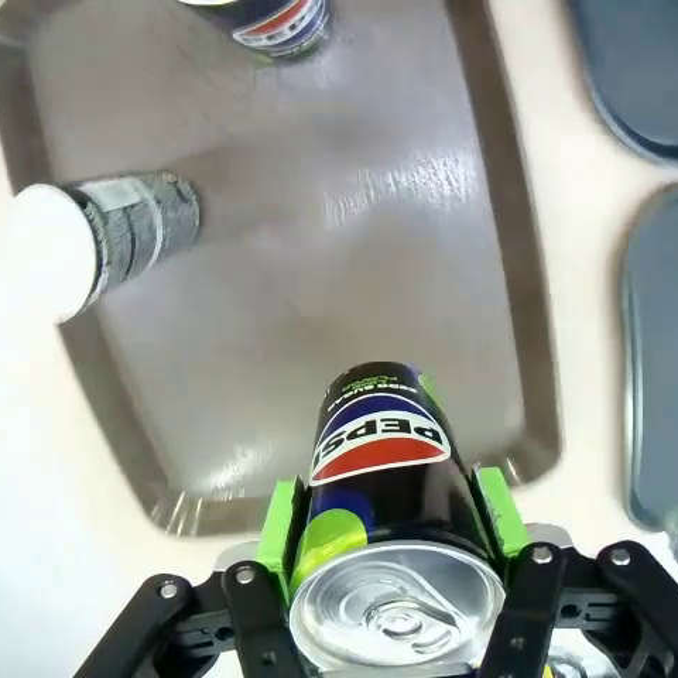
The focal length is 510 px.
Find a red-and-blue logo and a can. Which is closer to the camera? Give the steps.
Red-and-blue logo: pixel (379, 431), depth ~ 14.9 cm
Can: pixel (394, 585), depth ~ 10.3 cm
Comparison: 10.3 < 14.9
Answer: can
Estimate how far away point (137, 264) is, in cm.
20.2
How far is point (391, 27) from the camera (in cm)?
22.9
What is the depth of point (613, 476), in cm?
32.9
